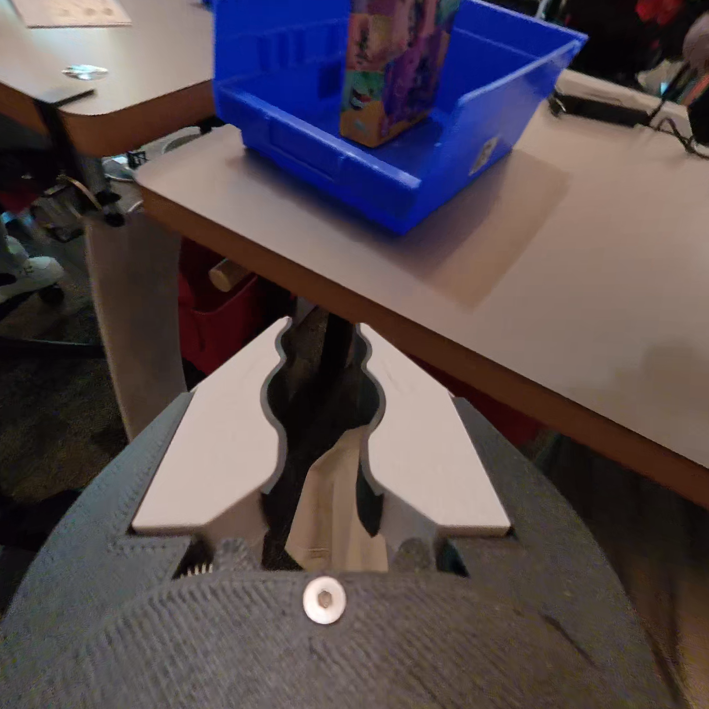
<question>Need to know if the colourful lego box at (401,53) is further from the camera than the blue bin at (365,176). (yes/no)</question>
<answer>Yes</answer>
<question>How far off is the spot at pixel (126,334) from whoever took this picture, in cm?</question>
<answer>Approx. 41.9 cm</answer>
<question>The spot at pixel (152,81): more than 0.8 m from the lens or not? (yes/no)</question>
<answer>No</answer>
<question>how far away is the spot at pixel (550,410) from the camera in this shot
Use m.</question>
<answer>Approx. 0.241 m</answer>
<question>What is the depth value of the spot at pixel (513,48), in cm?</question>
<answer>Approx. 39.6 cm</answer>
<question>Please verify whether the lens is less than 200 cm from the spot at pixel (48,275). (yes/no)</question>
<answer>Yes</answer>
